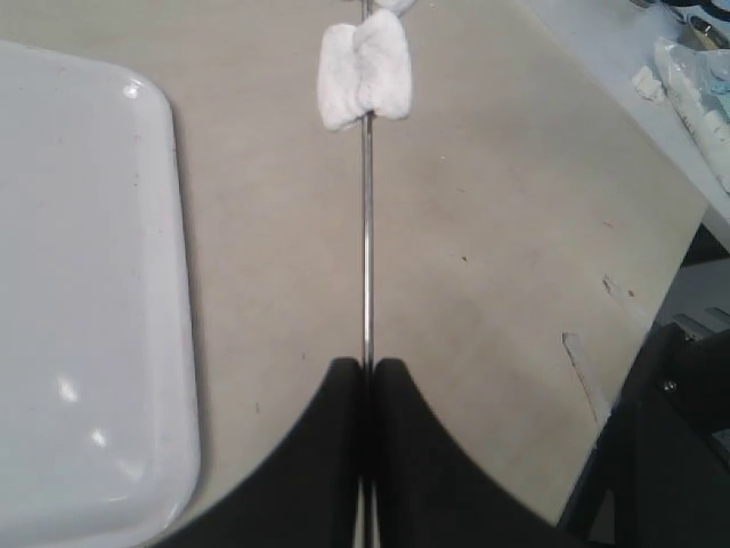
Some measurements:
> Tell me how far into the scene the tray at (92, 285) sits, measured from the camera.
267 millimeters or so.
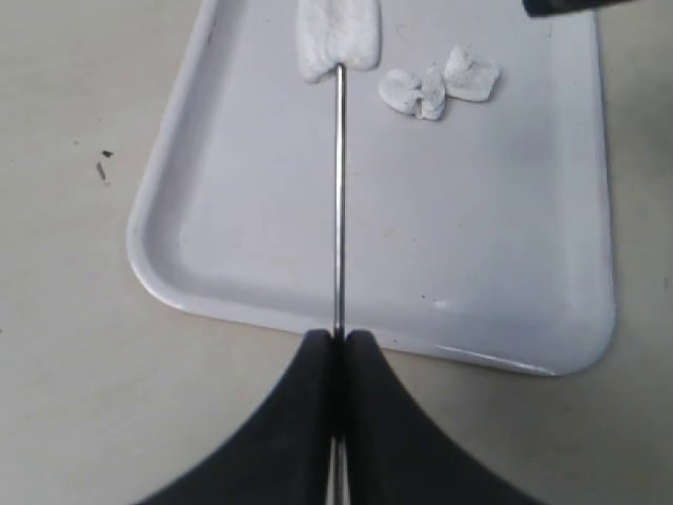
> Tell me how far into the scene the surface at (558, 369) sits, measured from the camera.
200 millimeters or so.
